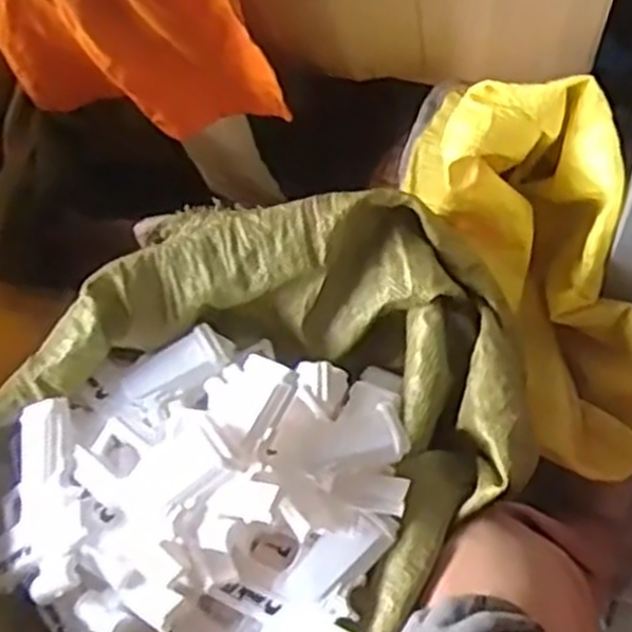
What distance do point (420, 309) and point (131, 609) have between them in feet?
0.986

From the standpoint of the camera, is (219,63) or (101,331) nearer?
(101,331)

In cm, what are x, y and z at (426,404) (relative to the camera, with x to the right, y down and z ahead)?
(9.0, 6.8, 66.6)

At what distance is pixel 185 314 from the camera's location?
688mm

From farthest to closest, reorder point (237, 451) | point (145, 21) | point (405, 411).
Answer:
point (145, 21), point (405, 411), point (237, 451)

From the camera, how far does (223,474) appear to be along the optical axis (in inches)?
22.91

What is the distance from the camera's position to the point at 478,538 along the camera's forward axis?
2.034ft

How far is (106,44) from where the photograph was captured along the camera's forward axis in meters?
0.781

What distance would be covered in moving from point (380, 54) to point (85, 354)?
44.9cm

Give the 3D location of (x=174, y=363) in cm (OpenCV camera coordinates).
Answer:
(-10.8, 3.4, 68.4)

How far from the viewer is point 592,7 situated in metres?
0.686

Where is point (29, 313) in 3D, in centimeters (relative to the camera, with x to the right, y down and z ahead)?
(-30.9, -0.8, 96.1)

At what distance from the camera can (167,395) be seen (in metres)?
0.673

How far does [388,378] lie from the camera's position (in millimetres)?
759

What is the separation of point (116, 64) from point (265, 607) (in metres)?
0.508

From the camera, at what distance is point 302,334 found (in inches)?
28.35

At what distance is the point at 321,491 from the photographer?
59.8cm

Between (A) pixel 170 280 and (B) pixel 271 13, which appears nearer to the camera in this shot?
(A) pixel 170 280

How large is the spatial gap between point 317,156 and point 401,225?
353 mm

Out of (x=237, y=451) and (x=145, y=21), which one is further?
(x=145, y=21)

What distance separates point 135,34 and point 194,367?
1.053 feet

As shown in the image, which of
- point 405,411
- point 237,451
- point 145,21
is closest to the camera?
point 237,451

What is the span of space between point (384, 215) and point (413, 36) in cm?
24.2
